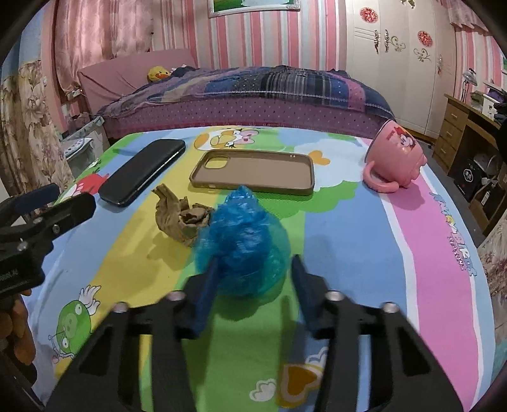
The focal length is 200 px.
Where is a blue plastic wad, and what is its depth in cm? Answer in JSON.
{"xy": [242, 243], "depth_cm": 11.5}
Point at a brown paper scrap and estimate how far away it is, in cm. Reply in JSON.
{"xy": [180, 220], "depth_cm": 14.7}
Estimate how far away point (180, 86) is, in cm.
105.0
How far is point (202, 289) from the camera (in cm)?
8.1
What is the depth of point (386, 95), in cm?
159.4
